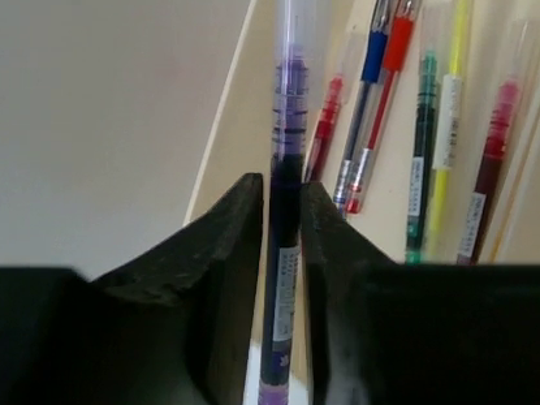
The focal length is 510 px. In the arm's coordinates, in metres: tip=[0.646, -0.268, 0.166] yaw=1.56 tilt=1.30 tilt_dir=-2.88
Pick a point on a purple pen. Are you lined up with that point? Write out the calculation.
Purple pen: at (286, 159)
Spot straight below the gripper: (477, 230)
Error right in the image ~ 0.014 m (measured in the arm's xy plane; from this camera angle, the point appears left of the landing spot)
Error up in the image ~ 0.005 m
Image right, in the arm's axes = (cos(yaw), sin(yaw)) = (cos(1.56), sin(1.56)) = (0.011, 1.000)
Image up, in the arm's axes = (-sin(yaw), cos(yaw)) = (-1.000, 0.011)
Move = error right * image right + error up * image up = 0.014 * (0.011, 1.000) + 0.005 * (-1.000, 0.011) = (-0.005, 0.014) m
Goal = tip + move = (0.646, -0.268) + (-0.005, 0.014) = (0.641, -0.254) m
Distance to move = sqrt((-0.005)**2 + 0.014**2) = 0.015 m
Lined up (within 0.02 m)? 0.015 < 0.02, so yes
